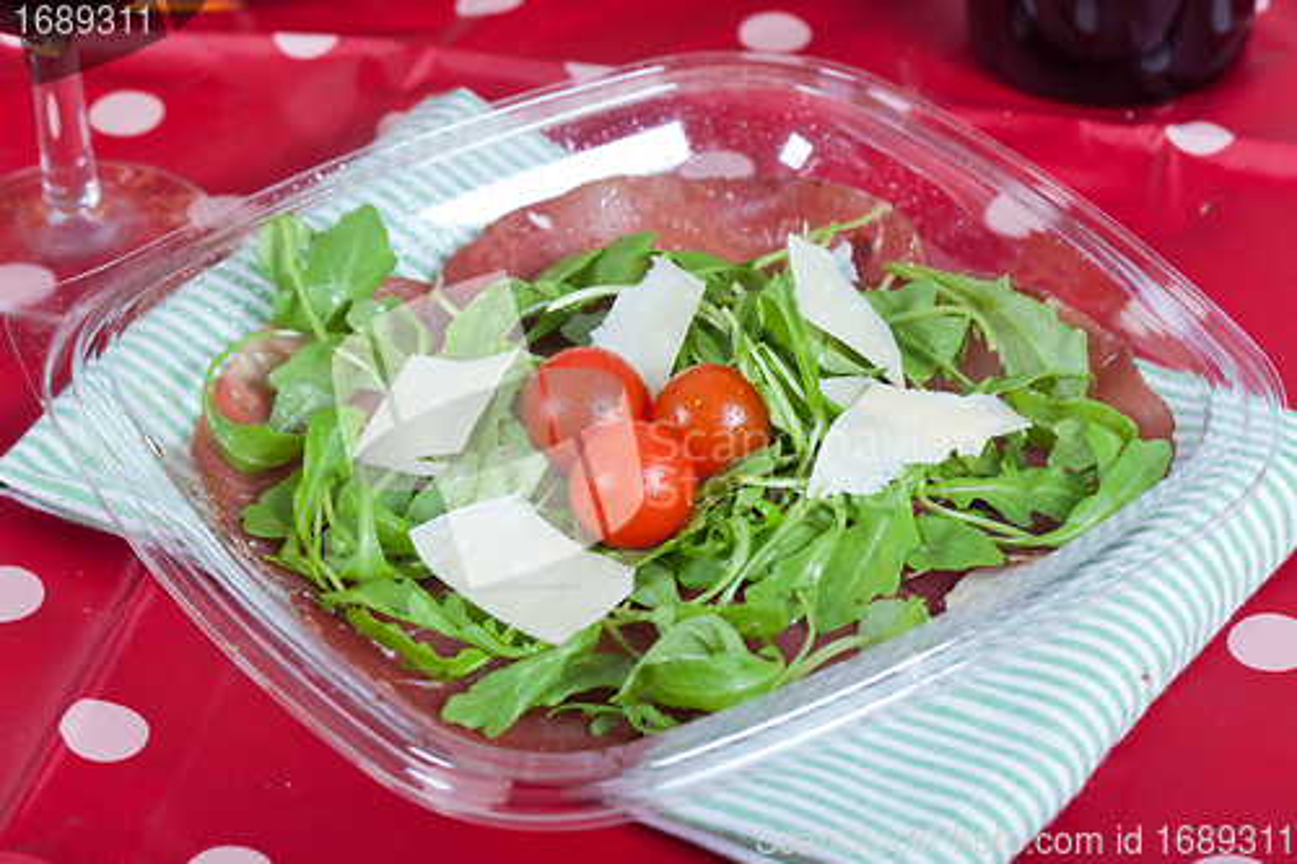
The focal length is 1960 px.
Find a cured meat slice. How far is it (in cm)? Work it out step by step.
Location: (686, 221)
Edge pixels: (447, 263), (904, 216)
Apparent size = √((904 − 447)² + (263 − 216)²) = 459 px
True size ≈ 12.3 cm
Depth = focal length × true size ÷ apparent size = 1960 × 12.3 ÷ 459 = 52.5 cm
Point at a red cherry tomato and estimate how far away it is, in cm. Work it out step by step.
Location: (579, 400)
Edge pixels: (527, 432), (631, 367)
Apparent size = √((631 − 527)² + (432 − 367)²) = 123 px
True size ≈ 2.8 cm
Depth = focal length × true size ÷ apparent size = 1960 × 2.8 ÷ 123 = 44.6 cm
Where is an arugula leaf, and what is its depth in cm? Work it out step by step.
Location: (431, 613)
Edge pixels: (325, 595), (546, 649)
Apparent size = √((546 − 325)² + (649 − 595)²) = 228 px
True size ≈ 4.8 cm
Depth = focal length × true size ÷ apparent size = 1960 × 4.8 ÷ 228 = 41.3 cm
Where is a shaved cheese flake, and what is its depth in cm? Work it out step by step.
Location: (522, 569)
Edge pixels: (416, 528), (613, 605)
Apparent size = √((613 − 416)² + (605 − 528)²) = 212 px
True size ≈ 4.5 cm
Depth = focal length × true size ÷ apparent size = 1960 × 4.5 ÷ 212 = 41.6 cm
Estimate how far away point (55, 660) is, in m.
0.45
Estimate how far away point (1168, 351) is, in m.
0.48
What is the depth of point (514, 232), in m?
0.52
